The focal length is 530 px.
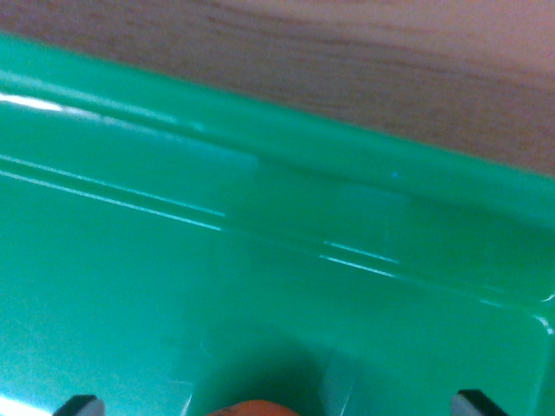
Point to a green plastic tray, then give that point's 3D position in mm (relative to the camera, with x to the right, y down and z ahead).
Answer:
[260, 217], at (-9, 1, 239)

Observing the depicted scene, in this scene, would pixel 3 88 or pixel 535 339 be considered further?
pixel 535 339

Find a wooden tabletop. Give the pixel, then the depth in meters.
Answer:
[373, 61], 0.246 meters

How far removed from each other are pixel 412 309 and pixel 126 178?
0.460 feet

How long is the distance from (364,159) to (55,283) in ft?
0.589

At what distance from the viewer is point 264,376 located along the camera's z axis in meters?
0.239

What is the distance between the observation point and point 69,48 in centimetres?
24.7

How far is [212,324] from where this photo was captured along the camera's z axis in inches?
9.45

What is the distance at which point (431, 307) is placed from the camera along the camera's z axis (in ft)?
0.788

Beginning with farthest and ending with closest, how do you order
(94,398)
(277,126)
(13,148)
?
(13,148) → (94,398) → (277,126)

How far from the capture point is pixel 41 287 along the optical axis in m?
0.240

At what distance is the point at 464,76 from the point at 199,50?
0.122 m

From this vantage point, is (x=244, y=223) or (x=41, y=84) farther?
(x=244, y=223)

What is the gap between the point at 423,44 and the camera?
0.246m

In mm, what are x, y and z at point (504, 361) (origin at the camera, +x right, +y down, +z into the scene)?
(100, 66, 239)

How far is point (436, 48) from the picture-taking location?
24.6 cm

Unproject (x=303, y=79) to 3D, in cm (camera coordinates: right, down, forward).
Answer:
(1.0, -6.3, 24.6)

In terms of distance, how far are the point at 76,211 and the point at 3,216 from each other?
0.108ft

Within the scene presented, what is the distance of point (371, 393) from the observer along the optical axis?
23.9 cm

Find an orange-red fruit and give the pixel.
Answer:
[253, 407]
